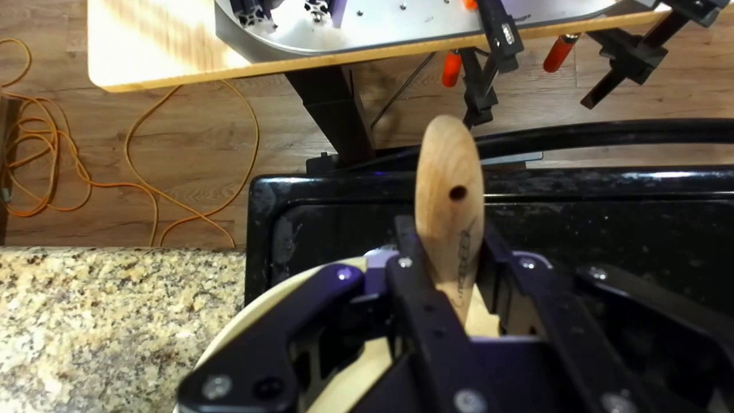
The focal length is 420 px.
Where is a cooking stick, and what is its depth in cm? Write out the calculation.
Location: (448, 164)
Edges: (415, 223), (484, 223)
Apparent size = 484 − 415 = 69 px
True size ≈ 2.3 cm
Distance = focal length × true size / apparent size = 420 × 2.3 / 69 = 14.0 cm
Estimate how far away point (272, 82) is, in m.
1.351
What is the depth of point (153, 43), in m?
0.414
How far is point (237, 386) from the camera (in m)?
0.081
